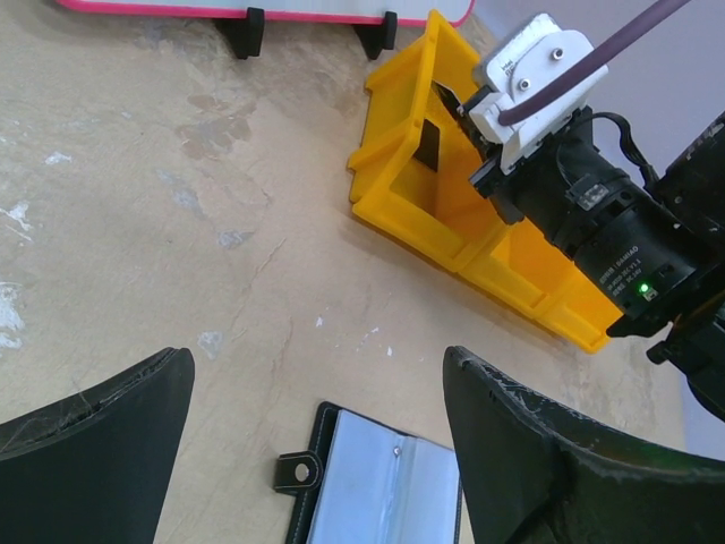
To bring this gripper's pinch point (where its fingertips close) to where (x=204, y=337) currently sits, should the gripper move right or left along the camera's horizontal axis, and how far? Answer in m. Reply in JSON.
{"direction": "left", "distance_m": 0.082}

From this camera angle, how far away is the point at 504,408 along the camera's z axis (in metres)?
0.10

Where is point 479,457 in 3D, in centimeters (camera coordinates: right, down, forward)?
(2.7, 4.3, 11.3)

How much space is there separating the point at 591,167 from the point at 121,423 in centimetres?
28.1

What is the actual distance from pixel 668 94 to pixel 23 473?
83.6 cm

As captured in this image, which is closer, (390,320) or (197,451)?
(197,451)

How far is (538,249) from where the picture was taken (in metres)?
0.51

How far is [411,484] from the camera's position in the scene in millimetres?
360

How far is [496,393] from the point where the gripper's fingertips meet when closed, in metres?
0.06

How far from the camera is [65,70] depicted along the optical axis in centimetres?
27.0

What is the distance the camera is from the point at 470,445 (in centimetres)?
12.0

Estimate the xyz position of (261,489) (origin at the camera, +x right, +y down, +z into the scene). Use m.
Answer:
(-0.062, 0.132, 0.291)

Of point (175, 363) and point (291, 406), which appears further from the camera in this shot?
point (291, 406)

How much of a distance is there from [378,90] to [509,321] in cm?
26.4

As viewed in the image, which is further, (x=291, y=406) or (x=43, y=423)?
(x=291, y=406)

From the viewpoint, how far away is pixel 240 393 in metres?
0.30

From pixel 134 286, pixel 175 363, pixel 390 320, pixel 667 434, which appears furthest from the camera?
pixel 667 434

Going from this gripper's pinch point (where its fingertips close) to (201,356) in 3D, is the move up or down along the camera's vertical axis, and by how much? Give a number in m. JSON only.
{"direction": "down", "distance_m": 0.024}

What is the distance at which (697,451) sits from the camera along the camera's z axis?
0.76 meters

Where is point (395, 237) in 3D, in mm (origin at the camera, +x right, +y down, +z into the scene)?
(28, -30, 424)

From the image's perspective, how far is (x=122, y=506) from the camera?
0.320 feet

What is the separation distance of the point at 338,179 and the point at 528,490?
33.4 cm

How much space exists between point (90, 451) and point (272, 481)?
23.5cm

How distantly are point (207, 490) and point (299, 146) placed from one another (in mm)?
247

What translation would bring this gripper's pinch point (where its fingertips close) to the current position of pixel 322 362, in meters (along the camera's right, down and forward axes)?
(-0.015, 0.037, 0.196)

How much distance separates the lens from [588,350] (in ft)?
1.80

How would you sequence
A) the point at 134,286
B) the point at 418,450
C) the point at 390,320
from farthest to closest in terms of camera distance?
the point at 390,320 > the point at 418,450 > the point at 134,286
